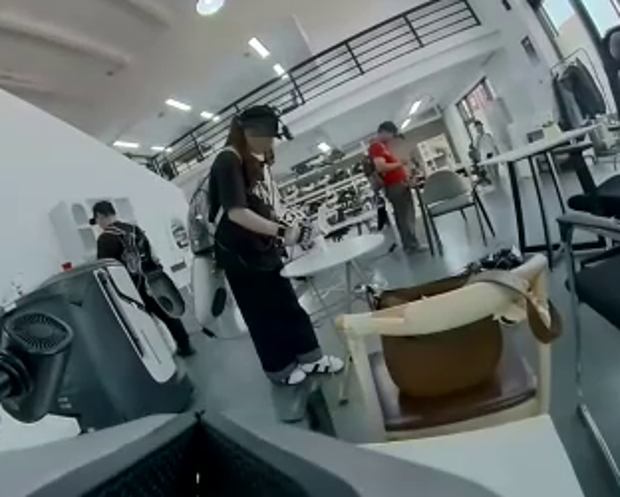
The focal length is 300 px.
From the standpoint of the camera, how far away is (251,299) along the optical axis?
1.571 m

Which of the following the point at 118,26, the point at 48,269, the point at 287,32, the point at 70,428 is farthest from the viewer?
the point at 287,32

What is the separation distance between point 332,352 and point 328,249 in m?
0.770

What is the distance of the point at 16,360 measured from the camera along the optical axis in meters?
0.178

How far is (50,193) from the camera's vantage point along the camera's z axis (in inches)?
96.06

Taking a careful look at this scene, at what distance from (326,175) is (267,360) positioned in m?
4.999

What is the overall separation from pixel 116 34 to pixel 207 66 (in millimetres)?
2079

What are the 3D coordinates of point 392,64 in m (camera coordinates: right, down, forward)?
(1.663, -3.292, 5.324)

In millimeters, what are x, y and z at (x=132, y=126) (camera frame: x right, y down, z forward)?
(-4027, -3054, 6069)

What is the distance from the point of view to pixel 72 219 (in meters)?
2.443

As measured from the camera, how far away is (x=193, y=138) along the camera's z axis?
6.472 m

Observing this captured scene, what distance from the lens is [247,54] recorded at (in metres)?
5.973

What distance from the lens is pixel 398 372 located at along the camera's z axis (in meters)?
0.658

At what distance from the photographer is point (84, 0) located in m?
3.500

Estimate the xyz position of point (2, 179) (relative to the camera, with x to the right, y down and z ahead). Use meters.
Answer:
(-2.879, -0.760, 1.892)

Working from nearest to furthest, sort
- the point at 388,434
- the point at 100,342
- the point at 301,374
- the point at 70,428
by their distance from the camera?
the point at 388,434
the point at 70,428
the point at 100,342
the point at 301,374

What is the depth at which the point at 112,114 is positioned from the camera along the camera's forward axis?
5.770 meters

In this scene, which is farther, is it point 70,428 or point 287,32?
point 287,32

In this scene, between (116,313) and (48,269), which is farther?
(48,269)

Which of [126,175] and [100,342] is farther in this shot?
[126,175]

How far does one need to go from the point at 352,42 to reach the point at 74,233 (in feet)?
20.034

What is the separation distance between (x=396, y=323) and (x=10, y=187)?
3.409 metres

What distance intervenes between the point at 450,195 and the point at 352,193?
3099 millimetres
